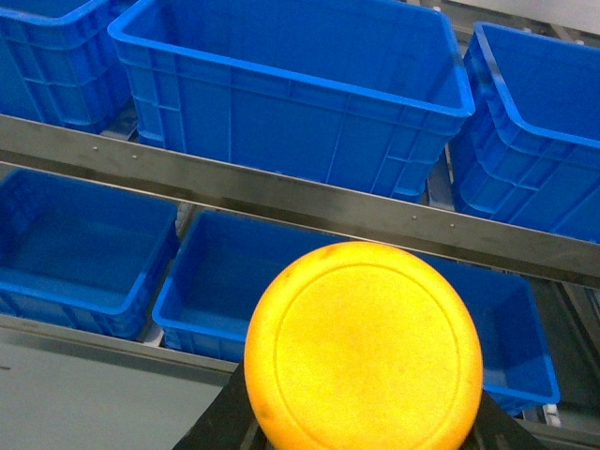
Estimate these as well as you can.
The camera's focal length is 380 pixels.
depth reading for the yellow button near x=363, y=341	0.067 m
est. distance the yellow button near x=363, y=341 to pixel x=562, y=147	0.472 m
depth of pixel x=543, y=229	0.531 m
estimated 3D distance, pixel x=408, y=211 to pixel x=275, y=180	0.185 m
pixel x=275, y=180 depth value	0.497 m
